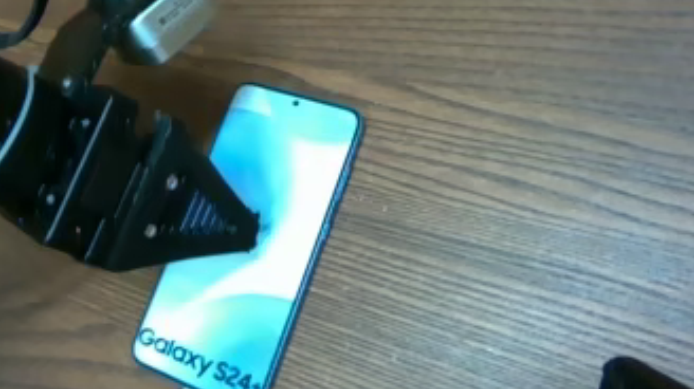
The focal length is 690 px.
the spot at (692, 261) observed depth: 30.8 centimetres
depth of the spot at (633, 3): 34.1 centimetres
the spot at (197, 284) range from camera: 35.3 centimetres
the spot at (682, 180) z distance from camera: 31.6 centimetres
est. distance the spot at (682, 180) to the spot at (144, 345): 26.5 centimetres
